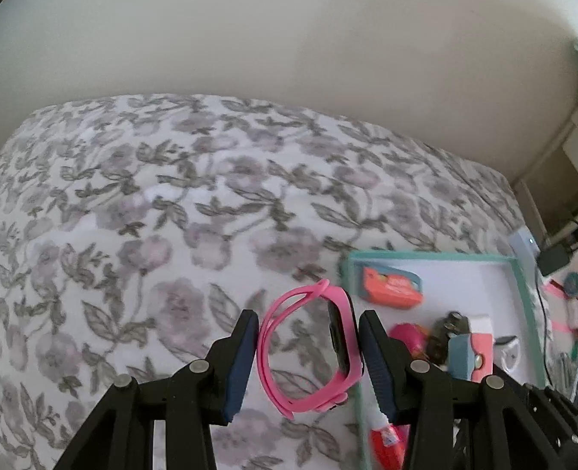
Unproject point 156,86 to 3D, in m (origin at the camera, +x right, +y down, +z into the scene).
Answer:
(-0.288, -0.319, 0.450)

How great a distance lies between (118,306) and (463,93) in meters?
0.656

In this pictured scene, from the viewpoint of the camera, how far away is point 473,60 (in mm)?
326

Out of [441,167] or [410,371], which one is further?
[441,167]

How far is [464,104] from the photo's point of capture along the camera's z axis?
405 millimetres

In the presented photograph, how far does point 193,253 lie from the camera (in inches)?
10.63

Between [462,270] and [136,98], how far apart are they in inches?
25.79

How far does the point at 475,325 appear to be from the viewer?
0.230 meters

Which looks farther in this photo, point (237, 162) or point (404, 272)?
point (237, 162)

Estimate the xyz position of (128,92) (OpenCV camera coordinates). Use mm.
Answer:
(-368, -327, 453)

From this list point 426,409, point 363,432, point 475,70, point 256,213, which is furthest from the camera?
point 475,70

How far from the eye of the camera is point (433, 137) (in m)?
0.482

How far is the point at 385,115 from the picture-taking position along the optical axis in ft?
1.540

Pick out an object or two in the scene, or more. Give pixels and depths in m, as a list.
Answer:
- bedspread (145,220): 0.283 m
- watch (307,354): 0.231 m
- wall (307,40): 0.373 m

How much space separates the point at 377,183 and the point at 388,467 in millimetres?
355

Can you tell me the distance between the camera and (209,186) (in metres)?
0.320

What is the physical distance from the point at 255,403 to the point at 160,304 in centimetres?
13.2

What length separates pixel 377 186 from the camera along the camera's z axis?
0.356 meters
